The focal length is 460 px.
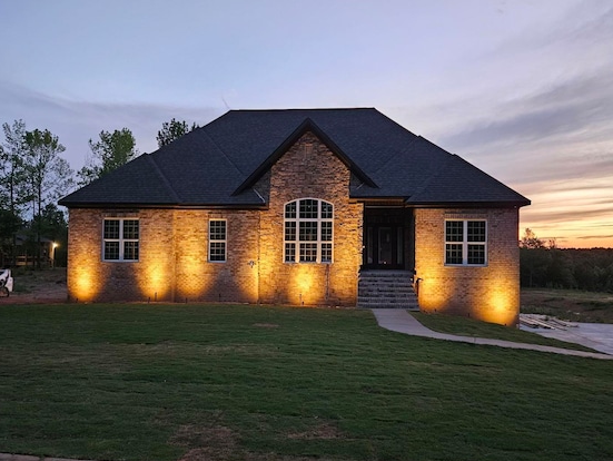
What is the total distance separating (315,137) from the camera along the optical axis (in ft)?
66.9

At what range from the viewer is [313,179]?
20.3m

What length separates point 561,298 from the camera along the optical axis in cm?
5075

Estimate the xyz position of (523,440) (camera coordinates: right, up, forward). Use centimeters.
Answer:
(238, -230, 498)

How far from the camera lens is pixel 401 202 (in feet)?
66.8

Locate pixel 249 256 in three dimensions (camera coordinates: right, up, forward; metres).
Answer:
(-2.58, -1.19, 20.72)

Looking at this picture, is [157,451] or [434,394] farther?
[434,394]

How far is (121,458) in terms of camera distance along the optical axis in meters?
4.22

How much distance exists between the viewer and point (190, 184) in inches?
858

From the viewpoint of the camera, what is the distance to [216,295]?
20.8 meters

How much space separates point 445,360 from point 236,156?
1711cm

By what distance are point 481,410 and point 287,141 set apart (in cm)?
1585

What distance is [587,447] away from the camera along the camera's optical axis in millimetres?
4867

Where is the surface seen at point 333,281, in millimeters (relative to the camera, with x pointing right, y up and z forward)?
(1175, -2229, 20064)

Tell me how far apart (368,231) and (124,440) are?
19928 mm

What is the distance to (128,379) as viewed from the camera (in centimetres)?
707

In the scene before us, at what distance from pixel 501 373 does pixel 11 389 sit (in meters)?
8.00

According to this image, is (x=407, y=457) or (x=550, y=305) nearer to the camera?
(x=407, y=457)

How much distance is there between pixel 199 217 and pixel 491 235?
12.9 meters

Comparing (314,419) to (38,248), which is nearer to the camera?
(314,419)

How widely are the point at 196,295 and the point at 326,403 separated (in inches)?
621

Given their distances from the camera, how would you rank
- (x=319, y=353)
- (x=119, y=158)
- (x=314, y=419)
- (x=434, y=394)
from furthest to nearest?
(x=119, y=158) → (x=319, y=353) → (x=434, y=394) → (x=314, y=419)

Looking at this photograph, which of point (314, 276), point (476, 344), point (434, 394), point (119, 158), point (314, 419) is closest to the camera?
point (314, 419)
